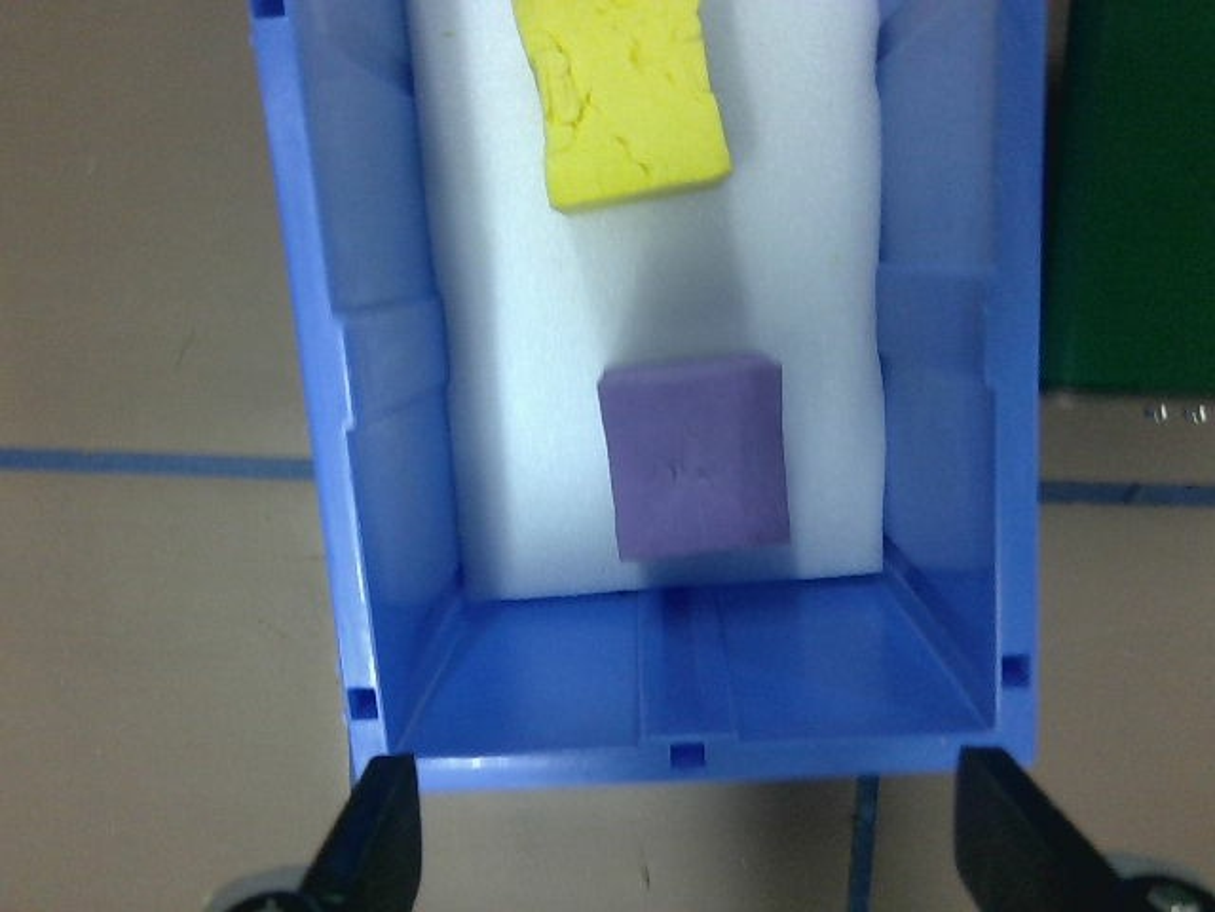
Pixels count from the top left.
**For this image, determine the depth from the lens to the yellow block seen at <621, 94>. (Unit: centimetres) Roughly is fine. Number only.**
27

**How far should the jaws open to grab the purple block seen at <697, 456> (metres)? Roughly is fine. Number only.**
0.06

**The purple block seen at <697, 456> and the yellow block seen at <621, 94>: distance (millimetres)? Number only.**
117

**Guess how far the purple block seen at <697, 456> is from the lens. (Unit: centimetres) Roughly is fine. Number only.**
29

